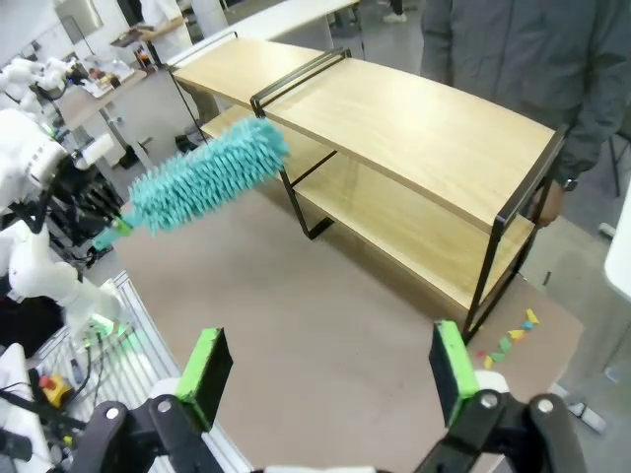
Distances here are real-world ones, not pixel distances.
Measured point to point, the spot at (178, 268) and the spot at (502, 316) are 729 millimeters apart.
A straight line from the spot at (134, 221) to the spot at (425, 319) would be 555 millimeters long.
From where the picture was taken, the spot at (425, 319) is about 623 millimeters away.
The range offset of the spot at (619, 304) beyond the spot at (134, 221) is 649 millimeters.
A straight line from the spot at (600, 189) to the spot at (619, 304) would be 755 millimeters long.
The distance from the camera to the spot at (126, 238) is 950 millimeters.
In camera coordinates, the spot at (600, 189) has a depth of 1607 millimeters.
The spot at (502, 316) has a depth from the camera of 585 millimeters.
